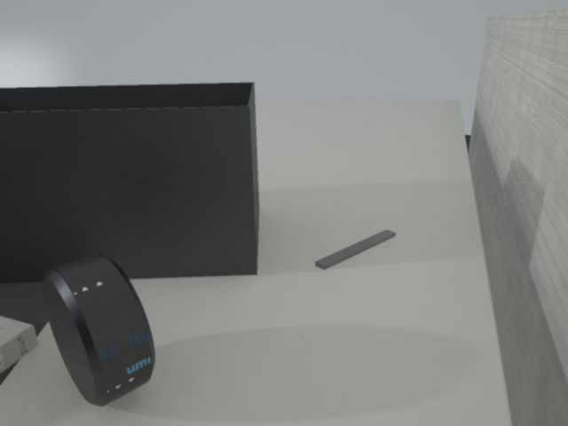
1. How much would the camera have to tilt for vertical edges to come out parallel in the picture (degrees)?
23 deg.
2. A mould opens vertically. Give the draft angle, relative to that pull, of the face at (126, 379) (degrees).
15 deg.
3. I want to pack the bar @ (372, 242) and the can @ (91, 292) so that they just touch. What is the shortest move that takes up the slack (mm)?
186 mm.
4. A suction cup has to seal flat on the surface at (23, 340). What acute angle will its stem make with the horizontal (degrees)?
0 deg.
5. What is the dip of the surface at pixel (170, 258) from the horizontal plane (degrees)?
90 deg.
